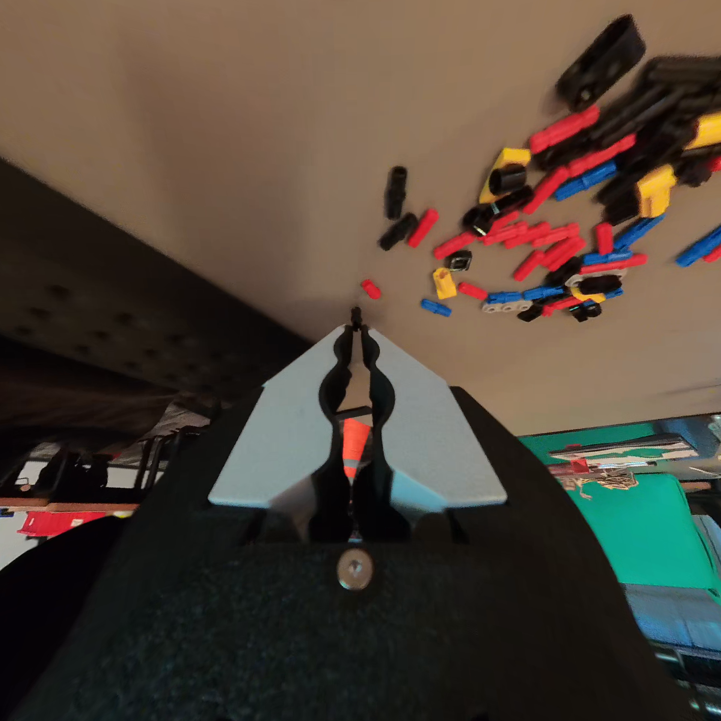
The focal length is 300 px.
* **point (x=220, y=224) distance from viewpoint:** 113 millimeters
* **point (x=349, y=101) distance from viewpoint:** 80 millimeters
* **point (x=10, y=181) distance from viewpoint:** 92 millimeters
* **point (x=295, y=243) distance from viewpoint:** 121 millimeters
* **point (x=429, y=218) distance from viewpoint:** 107 millimeters
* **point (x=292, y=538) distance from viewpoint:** 57 millimeters
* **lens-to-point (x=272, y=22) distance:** 67 millimeters
